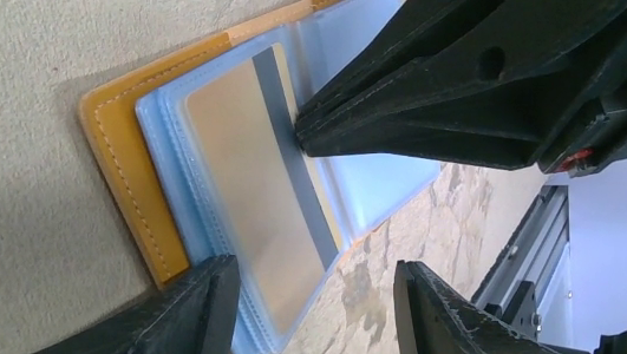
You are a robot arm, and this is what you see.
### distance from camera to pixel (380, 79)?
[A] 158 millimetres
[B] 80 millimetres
A

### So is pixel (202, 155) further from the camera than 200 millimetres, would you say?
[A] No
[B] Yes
A

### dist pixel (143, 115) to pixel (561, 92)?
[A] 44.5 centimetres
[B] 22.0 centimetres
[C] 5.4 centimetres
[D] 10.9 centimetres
D

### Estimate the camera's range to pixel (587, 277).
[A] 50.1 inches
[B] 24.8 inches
B

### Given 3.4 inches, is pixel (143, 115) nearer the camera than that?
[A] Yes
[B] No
B

